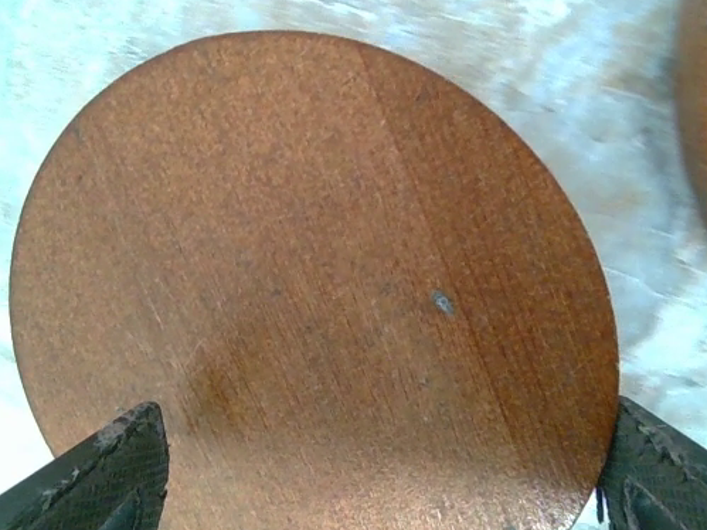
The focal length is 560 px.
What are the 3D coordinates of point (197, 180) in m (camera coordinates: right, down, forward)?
(-0.025, -0.014, 0.090)

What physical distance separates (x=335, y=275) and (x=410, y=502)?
0.131 ft

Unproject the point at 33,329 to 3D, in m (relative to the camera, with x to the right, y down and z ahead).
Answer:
(-0.060, 0.012, 0.106)

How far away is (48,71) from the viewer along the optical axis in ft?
0.35

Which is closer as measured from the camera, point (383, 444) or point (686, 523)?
point (686, 523)

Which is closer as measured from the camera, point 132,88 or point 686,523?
point 686,523

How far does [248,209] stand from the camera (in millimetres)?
89

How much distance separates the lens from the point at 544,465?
0.284 ft

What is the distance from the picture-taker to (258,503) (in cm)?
10.0

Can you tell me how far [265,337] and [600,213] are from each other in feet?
0.19

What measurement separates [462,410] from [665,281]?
0.127ft

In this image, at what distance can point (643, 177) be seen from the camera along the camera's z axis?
0.08 m

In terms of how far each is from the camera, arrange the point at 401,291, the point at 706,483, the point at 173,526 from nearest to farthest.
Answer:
the point at 706,483 < the point at 401,291 < the point at 173,526

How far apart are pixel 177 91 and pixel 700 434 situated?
0.338 ft

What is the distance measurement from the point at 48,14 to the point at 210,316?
65 mm

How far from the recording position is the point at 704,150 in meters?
0.07

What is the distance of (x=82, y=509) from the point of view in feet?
0.24

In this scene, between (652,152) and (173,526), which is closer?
(652,152)

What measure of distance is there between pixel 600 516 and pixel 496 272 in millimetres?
47

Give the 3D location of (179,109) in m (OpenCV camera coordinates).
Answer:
(-0.028, -0.025, 0.088)

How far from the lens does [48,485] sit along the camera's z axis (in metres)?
0.07

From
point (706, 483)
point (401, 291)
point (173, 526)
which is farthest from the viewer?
point (173, 526)

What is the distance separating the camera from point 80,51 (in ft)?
0.34
